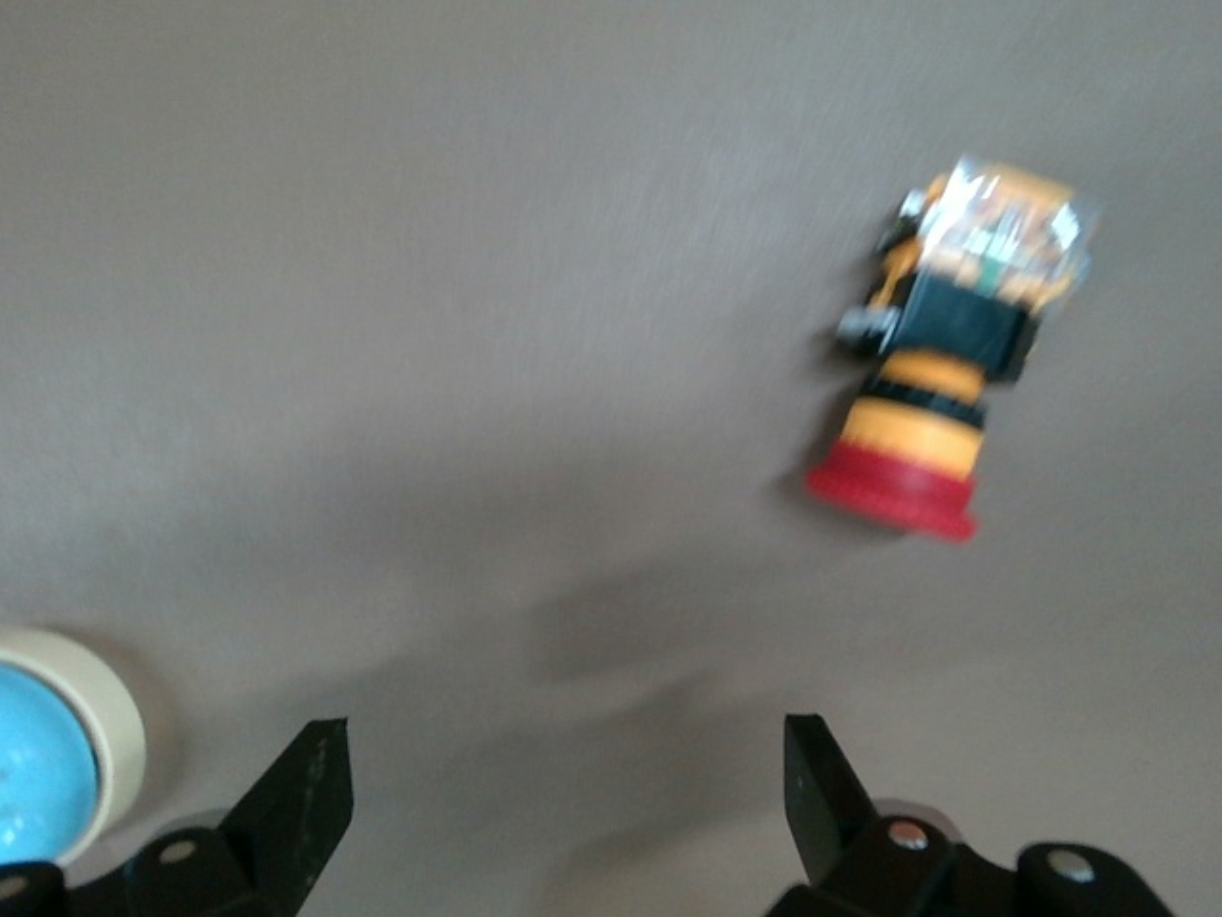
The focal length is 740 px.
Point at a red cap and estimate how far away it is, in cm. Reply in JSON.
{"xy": [898, 491], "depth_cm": 15.4}
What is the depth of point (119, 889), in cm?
10.1
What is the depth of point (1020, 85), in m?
0.172
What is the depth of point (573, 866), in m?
0.200
